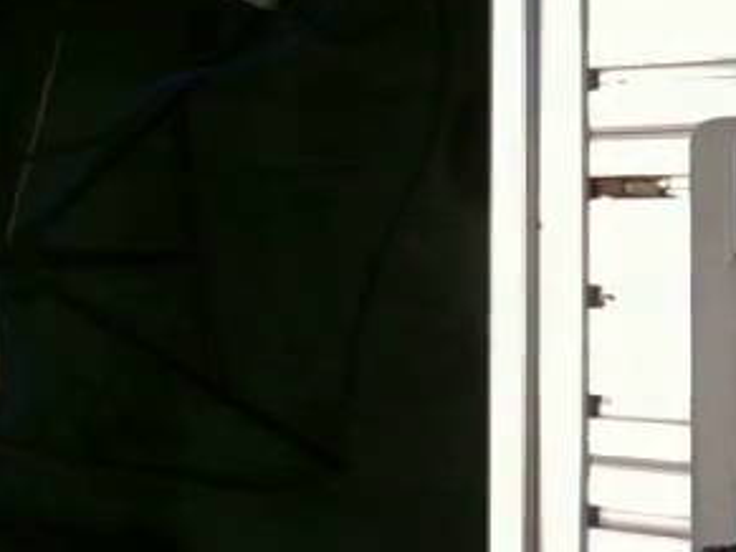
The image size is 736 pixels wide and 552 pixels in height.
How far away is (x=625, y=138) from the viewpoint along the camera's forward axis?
0.339 meters

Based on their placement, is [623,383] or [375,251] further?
[375,251]

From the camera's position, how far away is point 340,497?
1204 mm

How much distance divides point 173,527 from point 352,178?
49.9cm

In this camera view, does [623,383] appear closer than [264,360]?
Yes

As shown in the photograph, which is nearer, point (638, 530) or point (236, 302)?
point (638, 530)

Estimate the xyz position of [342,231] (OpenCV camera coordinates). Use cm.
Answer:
(-3.1, -5.4, 120.1)

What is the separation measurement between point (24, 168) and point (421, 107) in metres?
0.568

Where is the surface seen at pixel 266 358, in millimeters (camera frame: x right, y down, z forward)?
(-125, 99, 1235)

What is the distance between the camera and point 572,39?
1.119 feet

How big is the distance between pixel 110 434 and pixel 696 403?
1.096m

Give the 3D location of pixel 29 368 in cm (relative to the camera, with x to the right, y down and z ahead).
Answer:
(-46.1, 12.5, 135.5)

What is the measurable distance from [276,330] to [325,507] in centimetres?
21.8

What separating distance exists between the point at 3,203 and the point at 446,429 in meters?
0.685

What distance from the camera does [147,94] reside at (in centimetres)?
128.7

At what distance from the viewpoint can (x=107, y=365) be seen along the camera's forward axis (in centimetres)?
131.4

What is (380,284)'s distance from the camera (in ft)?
3.886

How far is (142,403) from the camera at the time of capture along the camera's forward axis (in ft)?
4.255

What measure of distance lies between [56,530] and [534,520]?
1.143m

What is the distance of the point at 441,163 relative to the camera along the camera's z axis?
3.789ft

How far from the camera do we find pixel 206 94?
125.9cm
